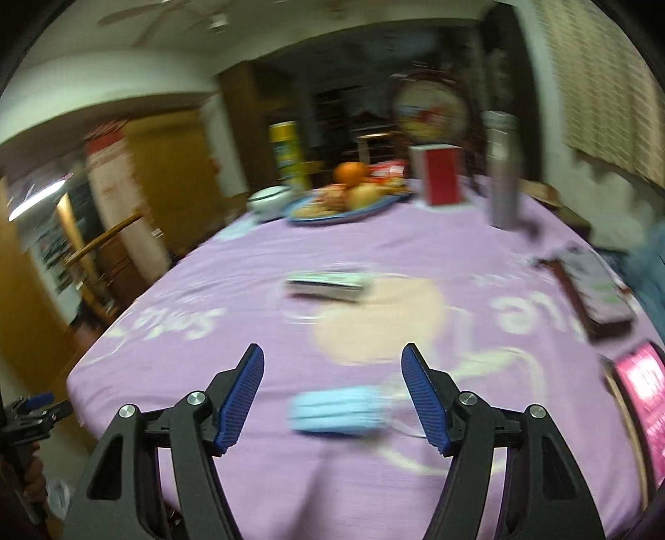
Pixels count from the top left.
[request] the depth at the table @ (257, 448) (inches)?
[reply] 6.6
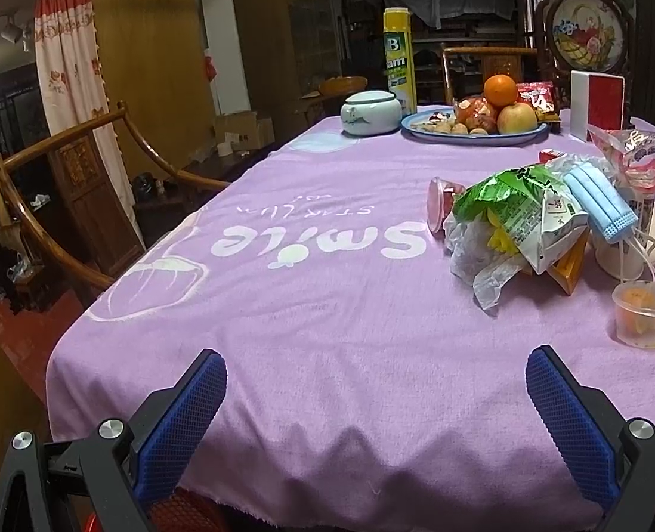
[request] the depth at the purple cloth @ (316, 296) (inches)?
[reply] 11.7
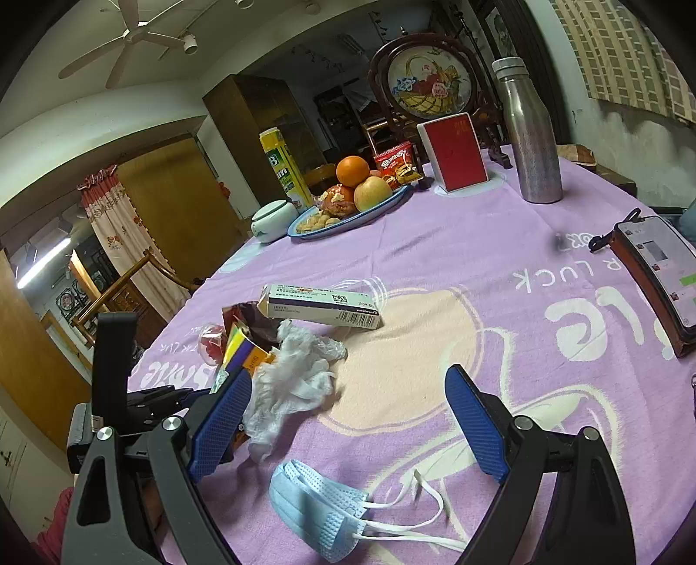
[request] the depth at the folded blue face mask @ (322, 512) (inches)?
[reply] 3.8
